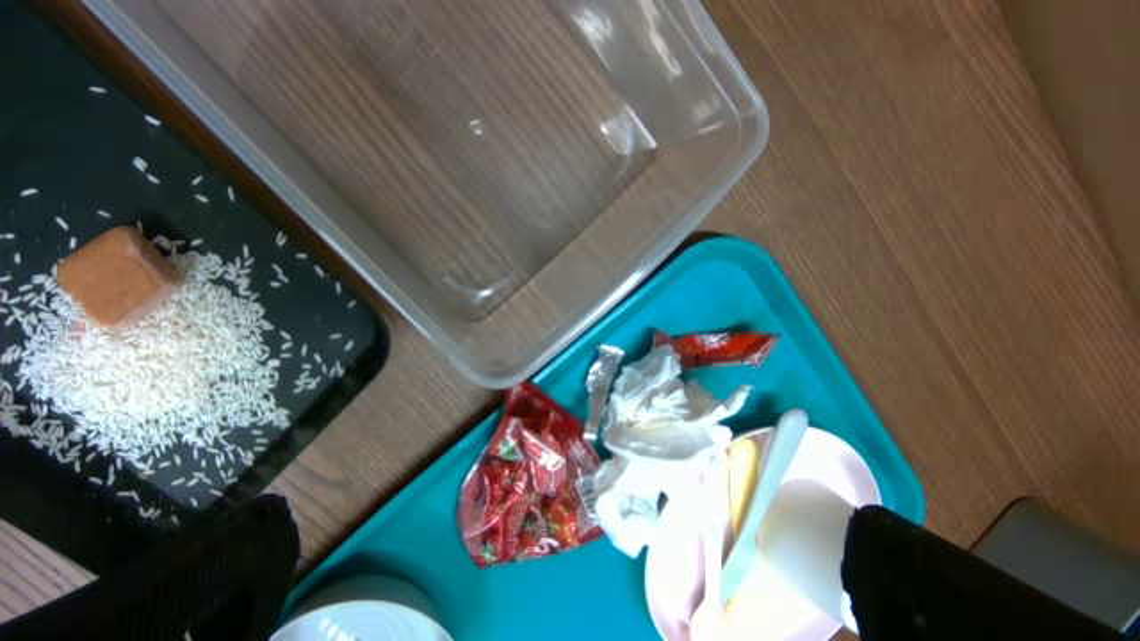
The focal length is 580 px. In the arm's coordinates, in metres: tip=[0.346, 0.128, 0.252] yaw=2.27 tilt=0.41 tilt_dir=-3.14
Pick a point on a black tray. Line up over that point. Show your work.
Black tray: pixel (77, 132)
Going straight down, the gripper lands at: (467, 344)
Gap right in the picture ≈ -0.177 m
Gap up in the picture ≈ 0.095 m
Picture right, in the arm's axes = (cos(yaw), sin(yaw)) = (cos(2.27), sin(2.27)) = (-0.644, 0.765)
Picture up, in the arm's axes = (-sin(yaw), cos(yaw)) = (-0.765, -0.644)
Move = gap right * picture right + gap up * picture up = -0.177 * (-0.644, 0.765) + 0.095 * (-0.765, -0.644) = (0.041, -0.197) m
Goal = tip + move = (0.346, 0.128) + (0.041, -0.197) = (0.387, -0.069) m
Length of the move = sqrt(0.041^2 + (-0.197)^2) = 0.201 m
Lined up to begin with (within 0.02 m)? 0.201 >= 0.02, so no
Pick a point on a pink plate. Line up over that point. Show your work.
Pink plate: pixel (781, 615)
Going straight down, the gripper lands at: (467, 344)
Gap right in the picture ≈ 0.232 m
Gap up in the picture ≈ -0.228 m
Picture right, in the arm's axes = (cos(yaw), sin(yaw)) = (cos(2.27), sin(2.27)) = (-0.644, 0.765)
Picture up, in the arm's axes = (-sin(yaw), cos(yaw)) = (-0.765, -0.644)
Move = gap right * picture right + gap up * picture up = 0.232 * (-0.644, 0.765) + (-0.228) * (-0.765, -0.644) = (0.025, 0.324) m
Goal = tip + move = (0.346, 0.128) + (0.025, 0.324) = (0.371, 0.452) m
Length of the move = sqrt(0.025^2 + 0.324^2) = 0.325 m
Lined up to begin with (within 0.02 m)? 0.325 >= 0.02, so no
